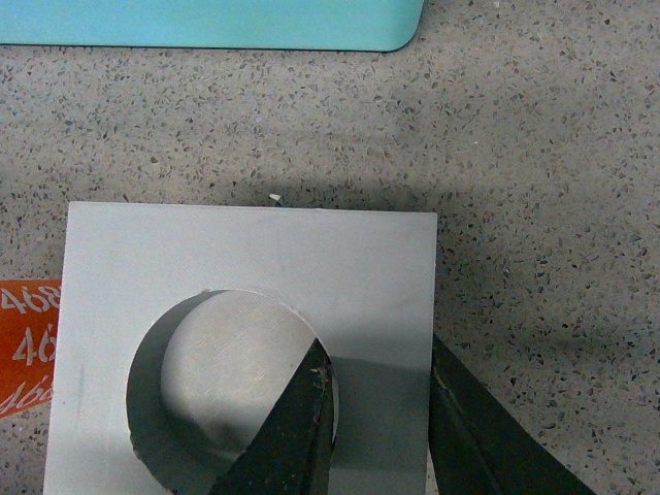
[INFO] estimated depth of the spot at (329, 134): 179 mm
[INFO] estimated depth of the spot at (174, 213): 94 mm
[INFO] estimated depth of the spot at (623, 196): 163 mm
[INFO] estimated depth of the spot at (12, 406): 120 mm
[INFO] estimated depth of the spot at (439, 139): 173 mm
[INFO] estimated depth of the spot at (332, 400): 85 mm
